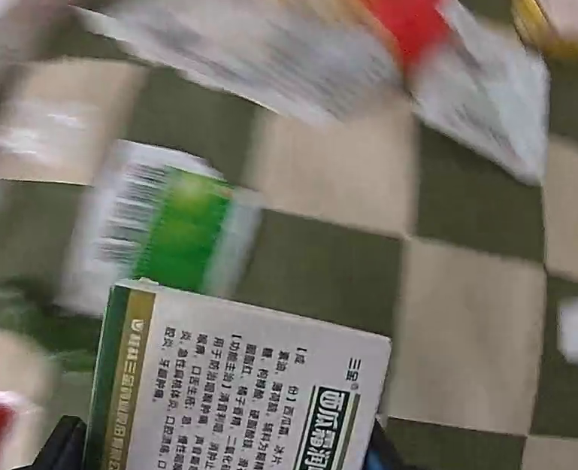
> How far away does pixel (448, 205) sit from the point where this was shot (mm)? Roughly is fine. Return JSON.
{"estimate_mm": 236}
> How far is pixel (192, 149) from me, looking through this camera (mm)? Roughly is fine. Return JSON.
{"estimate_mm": 239}
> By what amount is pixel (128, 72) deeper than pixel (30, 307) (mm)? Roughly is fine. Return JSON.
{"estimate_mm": 49}
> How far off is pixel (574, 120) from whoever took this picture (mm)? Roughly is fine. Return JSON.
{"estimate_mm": 262}
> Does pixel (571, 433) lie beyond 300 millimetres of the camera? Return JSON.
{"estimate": false}
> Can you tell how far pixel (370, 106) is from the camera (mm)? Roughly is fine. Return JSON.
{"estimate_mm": 250}
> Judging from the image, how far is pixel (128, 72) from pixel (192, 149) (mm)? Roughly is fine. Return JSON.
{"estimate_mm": 70}
